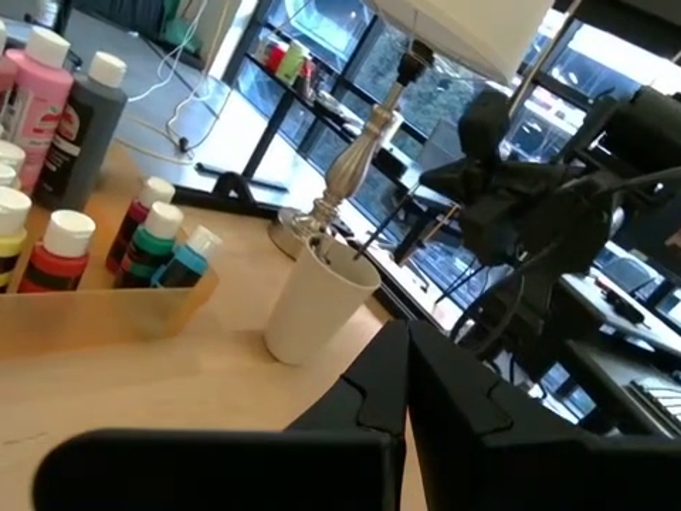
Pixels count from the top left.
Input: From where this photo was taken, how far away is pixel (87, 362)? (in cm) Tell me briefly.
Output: Roughly 35.5 cm from the viewpoint.
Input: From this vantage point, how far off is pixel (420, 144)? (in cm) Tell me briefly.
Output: About 364.8 cm from the camera.
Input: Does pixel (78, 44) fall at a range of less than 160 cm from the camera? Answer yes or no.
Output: no
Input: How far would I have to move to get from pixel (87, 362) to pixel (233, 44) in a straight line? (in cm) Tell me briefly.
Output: About 516.0 cm apart.
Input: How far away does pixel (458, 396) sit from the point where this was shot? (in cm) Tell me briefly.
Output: Close to 6.7 cm.
